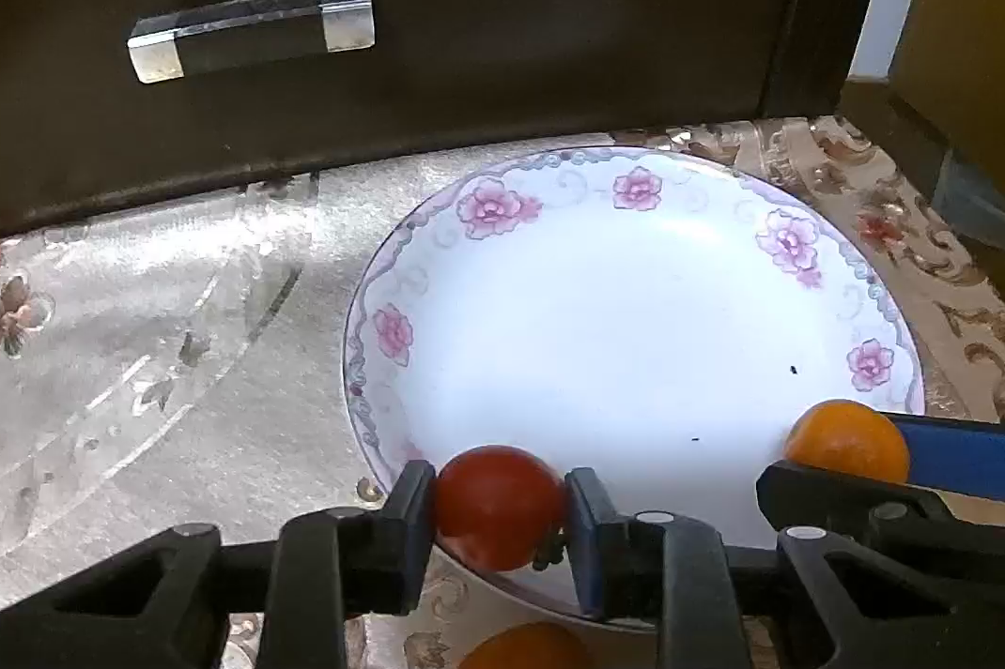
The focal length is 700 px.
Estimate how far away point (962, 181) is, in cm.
67.9
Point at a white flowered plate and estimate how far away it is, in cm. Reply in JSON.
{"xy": [620, 232], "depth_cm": 25.8}
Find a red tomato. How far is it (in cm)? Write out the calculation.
Pixel: (498, 504)
Edges: (500, 446), (500, 571)
Span in pixels = 571 - 446 = 125 px
Real span ~ 2.6 cm
Distance = focal length * real span / span in pixels = 700 * 2.6 / 125 = 14.6 cm
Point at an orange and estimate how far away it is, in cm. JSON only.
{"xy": [845, 440], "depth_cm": 15.1}
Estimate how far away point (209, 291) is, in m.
0.248
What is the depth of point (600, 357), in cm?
22.6
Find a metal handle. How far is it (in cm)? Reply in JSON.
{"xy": [249, 30], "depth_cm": 21.3}
